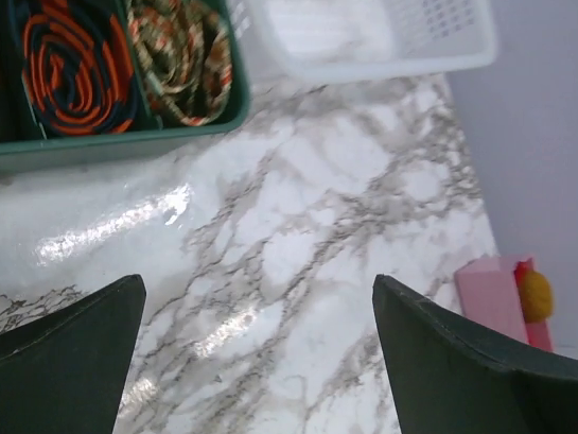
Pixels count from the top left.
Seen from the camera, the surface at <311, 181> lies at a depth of 40.6 centimetres.
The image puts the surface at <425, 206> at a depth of 52.9 centimetres.
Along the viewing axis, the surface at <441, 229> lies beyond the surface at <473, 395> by 46.8 centimetres.
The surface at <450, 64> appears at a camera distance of 40.0 centimetres.
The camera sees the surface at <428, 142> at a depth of 55.6 centimetres.
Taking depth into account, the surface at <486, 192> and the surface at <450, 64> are 32.9 centimetres apart.
